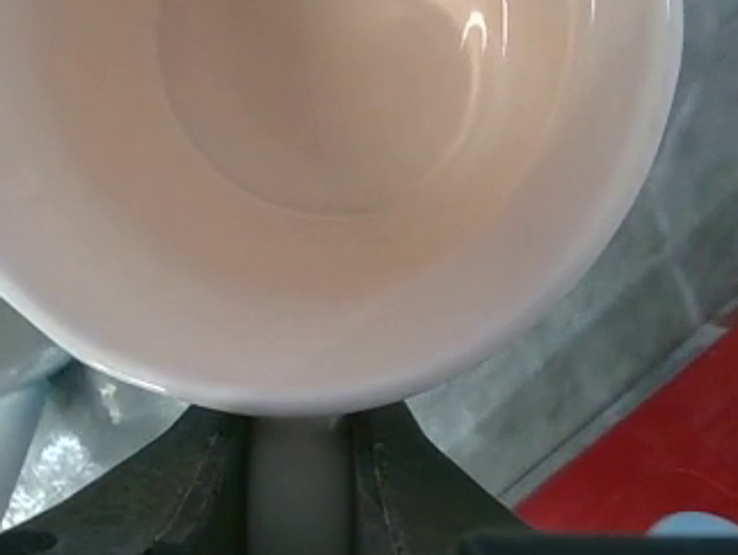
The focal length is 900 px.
Which is further off, pixel column 501, row 414 or pixel column 483, row 268? Return JSON. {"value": "pixel column 501, row 414"}
Of pixel column 311, row 115 and pixel column 723, row 298, which has the smaller depth? Return JSON. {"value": "pixel column 311, row 115"}
dist pixel column 723, row 298 to pixel column 355, row 425? In mm, please. Return JSON. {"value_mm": 156}
